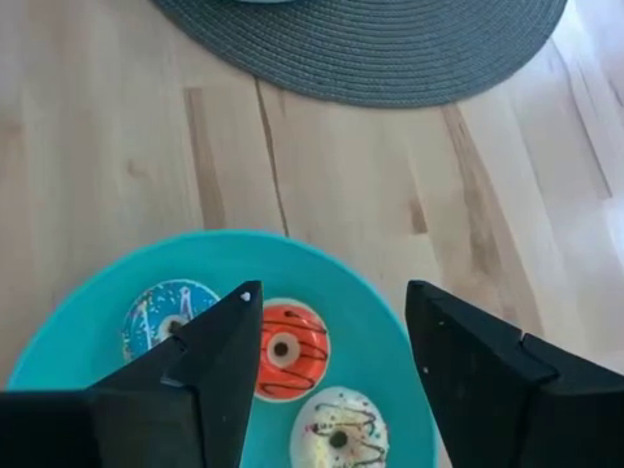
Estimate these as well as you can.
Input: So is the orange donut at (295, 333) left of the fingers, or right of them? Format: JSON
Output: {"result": "left"}
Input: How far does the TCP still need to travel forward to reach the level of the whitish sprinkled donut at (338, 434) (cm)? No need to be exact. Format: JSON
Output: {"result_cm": 6}
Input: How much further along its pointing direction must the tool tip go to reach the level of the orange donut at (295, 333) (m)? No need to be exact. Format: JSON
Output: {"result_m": 0.08}
